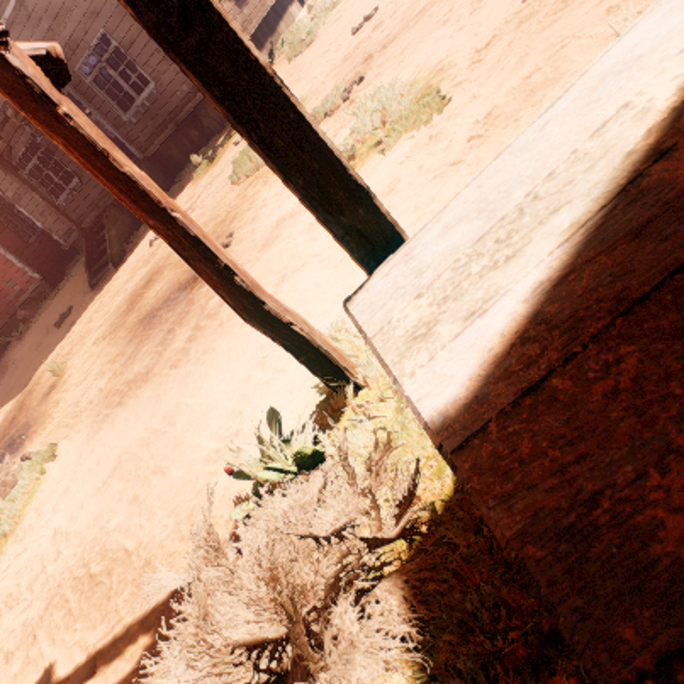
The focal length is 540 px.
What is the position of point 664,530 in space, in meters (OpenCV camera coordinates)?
(0.38, 0.23, 0.65)

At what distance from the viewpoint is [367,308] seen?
1.53 metres

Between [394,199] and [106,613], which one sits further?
[394,199]

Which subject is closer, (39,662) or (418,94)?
(39,662)

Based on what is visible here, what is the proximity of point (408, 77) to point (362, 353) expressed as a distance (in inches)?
170

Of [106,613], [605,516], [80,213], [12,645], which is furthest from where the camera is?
[80,213]

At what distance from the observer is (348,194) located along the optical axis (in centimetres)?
158

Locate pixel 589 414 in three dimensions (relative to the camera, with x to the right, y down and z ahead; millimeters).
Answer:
(366, 115, 824)

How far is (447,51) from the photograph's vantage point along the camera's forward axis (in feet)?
19.9

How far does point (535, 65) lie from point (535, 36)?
57 cm

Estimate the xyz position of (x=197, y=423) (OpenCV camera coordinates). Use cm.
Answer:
(-121, 70, 440)

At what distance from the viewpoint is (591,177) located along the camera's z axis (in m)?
1.22

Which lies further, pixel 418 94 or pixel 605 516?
pixel 418 94

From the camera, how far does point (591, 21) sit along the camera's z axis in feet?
13.8

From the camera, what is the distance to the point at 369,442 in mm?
2735

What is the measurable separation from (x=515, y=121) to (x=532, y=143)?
2731 mm

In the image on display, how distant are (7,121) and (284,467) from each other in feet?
48.1

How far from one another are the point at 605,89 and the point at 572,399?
930 millimetres

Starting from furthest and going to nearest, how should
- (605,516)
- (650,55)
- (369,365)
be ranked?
(369,365), (650,55), (605,516)

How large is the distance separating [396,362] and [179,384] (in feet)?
14.5

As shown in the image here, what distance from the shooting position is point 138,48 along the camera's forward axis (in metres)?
13.4

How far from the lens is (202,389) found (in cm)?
479

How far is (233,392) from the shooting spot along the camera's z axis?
4.28m
